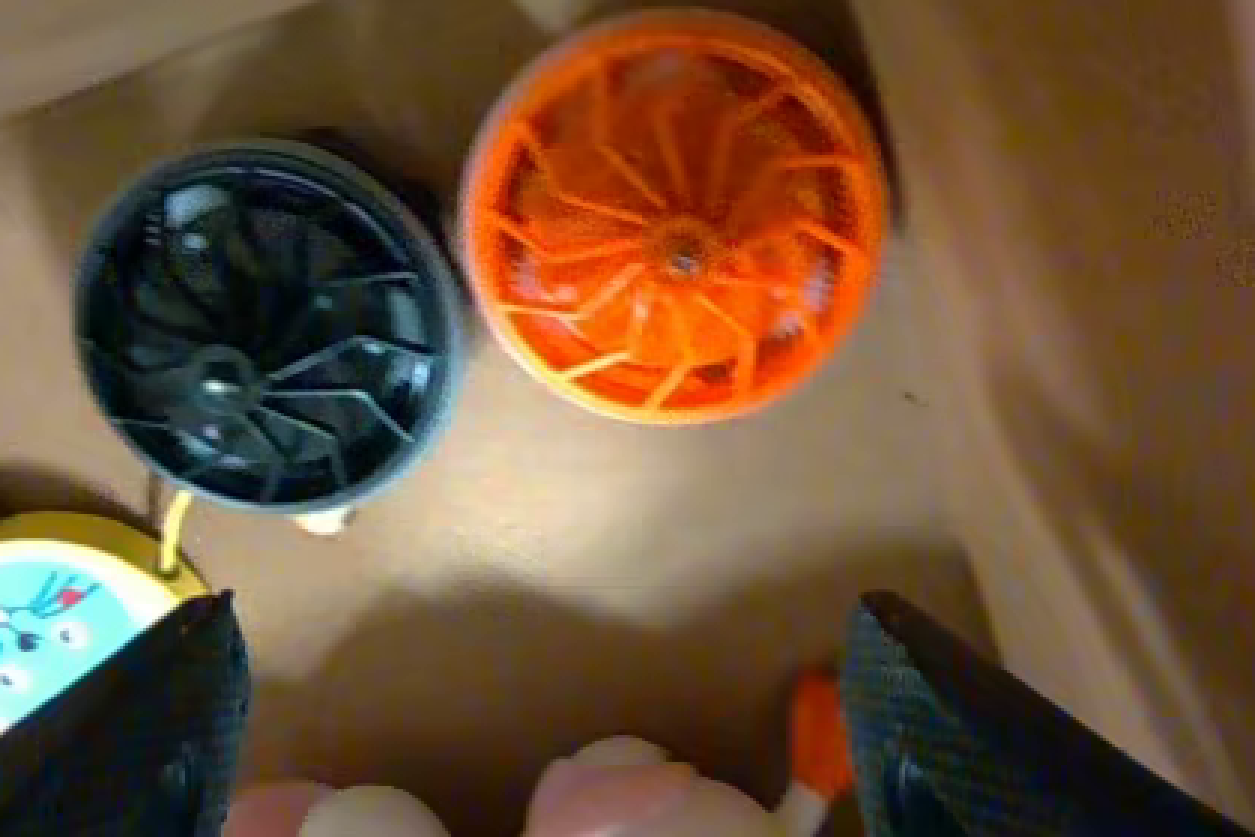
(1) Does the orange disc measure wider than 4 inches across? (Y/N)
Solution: N
